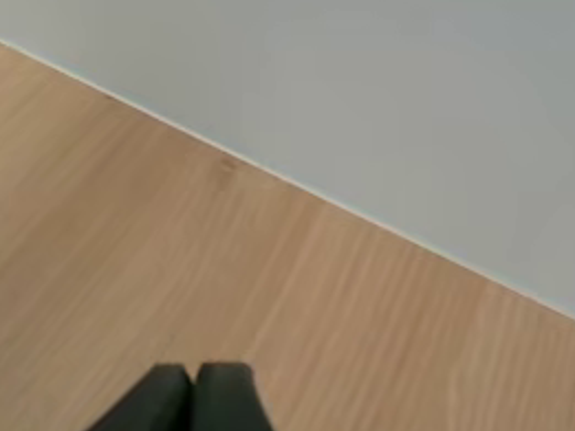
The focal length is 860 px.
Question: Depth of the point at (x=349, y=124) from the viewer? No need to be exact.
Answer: 36 centimeters

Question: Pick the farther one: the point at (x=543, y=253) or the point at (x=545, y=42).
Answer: the point at (x=543, y=253)

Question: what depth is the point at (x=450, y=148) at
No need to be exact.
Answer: 34 centimeters

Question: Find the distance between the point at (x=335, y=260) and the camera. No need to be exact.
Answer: 38 centimeters

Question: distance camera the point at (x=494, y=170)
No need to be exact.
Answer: 34 centimeters

